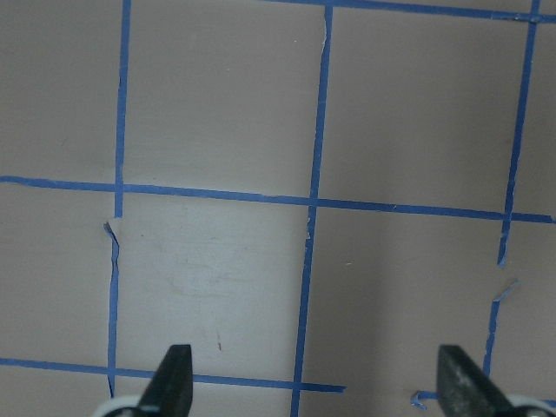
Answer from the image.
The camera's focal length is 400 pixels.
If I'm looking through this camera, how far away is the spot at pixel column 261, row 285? 20.0in
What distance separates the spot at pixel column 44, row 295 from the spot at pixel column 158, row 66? 12.7in
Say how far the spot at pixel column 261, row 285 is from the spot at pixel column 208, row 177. 5.9in
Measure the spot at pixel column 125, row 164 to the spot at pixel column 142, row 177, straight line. 1.0in
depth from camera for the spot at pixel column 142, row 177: 19.5in
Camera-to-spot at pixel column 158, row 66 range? 19.0in
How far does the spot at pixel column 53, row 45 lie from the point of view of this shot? 18.9in
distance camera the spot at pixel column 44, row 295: 20.1in
